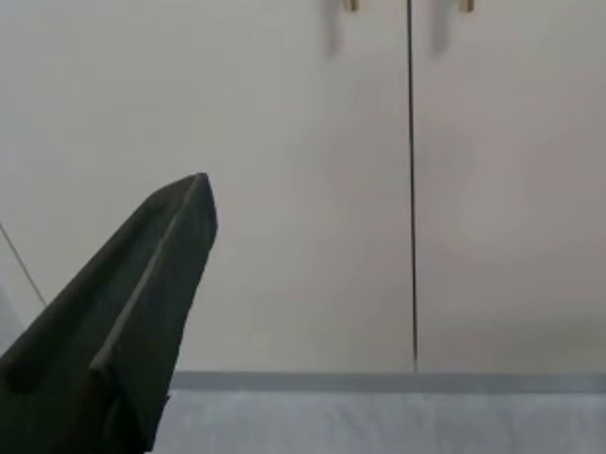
### Estimate the distance between the camera and the cabinet doors at column 178, row 79.
~55.4 cm

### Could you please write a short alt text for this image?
A dark gripper finger points upward in front of plain, light-coloured cabinet doors.

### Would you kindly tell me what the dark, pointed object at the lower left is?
A gripper finger

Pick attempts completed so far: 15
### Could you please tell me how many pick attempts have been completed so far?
So far, 15 pick attempts have been completed.

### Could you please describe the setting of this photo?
It looks like an indoor space facing pale cabinets above a grey surface.

### From the cabinet doors at column 178, row 79, how far is pixel column 30, row 280?
~32.3 cm

